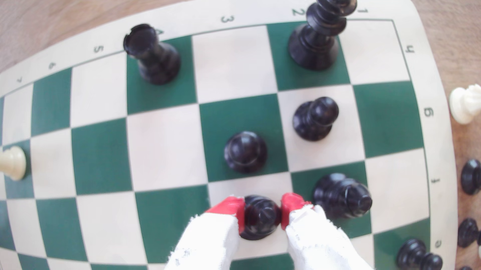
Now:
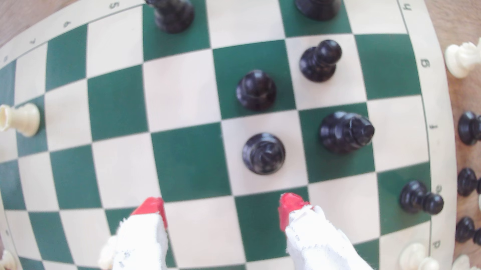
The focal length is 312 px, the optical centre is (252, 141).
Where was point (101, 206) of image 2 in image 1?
[86, 260]
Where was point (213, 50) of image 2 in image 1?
[200, 105]
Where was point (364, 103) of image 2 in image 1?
[362, 162]
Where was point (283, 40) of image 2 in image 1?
[275, 94]
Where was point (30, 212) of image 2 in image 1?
[19, 254]
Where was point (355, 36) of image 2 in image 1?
[354, 87]
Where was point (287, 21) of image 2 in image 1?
[280, 72]
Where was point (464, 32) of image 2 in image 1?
[469, 71]
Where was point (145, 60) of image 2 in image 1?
[129, 113]
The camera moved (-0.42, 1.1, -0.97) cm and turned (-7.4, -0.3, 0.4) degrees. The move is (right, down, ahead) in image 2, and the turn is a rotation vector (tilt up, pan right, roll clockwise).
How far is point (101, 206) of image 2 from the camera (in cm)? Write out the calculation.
Match in image 1: (86, 260)
Lens distortion: too large to triangulate
Estimated depth ~ 15.0 cm
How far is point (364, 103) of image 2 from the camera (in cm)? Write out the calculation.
Match in image 1: (362, 162)
Lens distortion: too large to triangulate
Estimated depth ~ 14.9 cm
